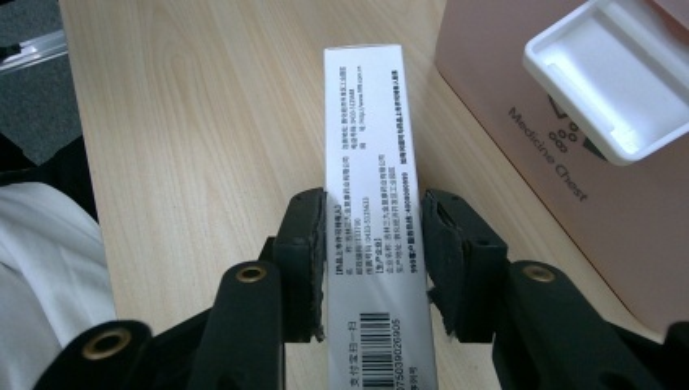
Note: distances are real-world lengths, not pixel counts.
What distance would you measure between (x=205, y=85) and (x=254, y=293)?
0.692ft

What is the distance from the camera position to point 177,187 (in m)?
0.212

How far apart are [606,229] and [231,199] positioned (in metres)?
0.193

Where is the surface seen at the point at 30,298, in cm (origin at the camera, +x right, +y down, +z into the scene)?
(-18.8, 6.2, 21.0)

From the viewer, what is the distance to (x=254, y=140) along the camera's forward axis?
221 millimetres

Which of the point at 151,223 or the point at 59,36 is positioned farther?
the point at 59,36

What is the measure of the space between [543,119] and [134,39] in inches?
10.68

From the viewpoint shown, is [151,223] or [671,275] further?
[151,223]

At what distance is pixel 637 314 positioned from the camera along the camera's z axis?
0.562ft

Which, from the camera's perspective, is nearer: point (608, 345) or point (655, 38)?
point (608, 345)

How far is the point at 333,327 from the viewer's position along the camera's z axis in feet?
0.267

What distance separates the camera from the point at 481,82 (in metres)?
0.193

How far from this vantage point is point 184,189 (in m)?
0.212

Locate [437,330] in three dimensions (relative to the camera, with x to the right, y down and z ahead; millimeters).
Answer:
(48, 70, 180)

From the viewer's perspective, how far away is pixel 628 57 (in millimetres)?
101

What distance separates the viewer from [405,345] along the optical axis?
0.256ft

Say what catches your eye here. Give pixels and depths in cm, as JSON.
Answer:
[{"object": "box", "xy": [369, 147], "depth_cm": 9.5}]

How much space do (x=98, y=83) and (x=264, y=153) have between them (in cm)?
13.2
